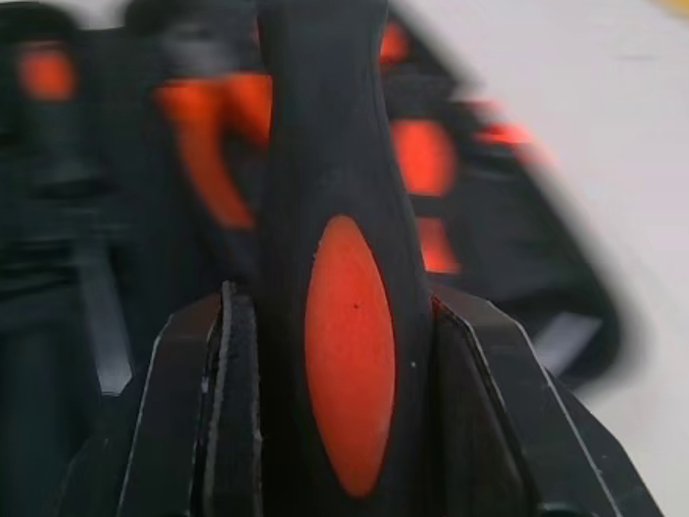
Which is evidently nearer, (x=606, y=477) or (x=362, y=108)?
(x=606, y=477)

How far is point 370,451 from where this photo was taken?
7.5 cm

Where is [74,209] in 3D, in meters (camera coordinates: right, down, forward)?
(-0.104, -0.019, 0.229)

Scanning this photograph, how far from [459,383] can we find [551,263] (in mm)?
188

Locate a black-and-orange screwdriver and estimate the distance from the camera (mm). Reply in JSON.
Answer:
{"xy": [340, 176], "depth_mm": 85}

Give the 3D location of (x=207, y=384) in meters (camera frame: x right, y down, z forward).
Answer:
(-0.015, 0.014, 0.067)

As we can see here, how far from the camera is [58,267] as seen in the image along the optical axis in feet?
0.71

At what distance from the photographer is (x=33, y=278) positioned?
0.21 metres

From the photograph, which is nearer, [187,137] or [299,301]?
[299,301]

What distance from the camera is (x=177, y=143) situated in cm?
24.8

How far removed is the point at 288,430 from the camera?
7.7 centimetres

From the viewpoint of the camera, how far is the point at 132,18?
0.29m

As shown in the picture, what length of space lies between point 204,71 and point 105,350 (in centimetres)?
13.5

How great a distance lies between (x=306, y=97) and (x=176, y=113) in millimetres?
182

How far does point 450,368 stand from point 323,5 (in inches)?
2.36

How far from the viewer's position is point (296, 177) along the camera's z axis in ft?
0.29

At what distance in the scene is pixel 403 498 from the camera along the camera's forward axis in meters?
0.08
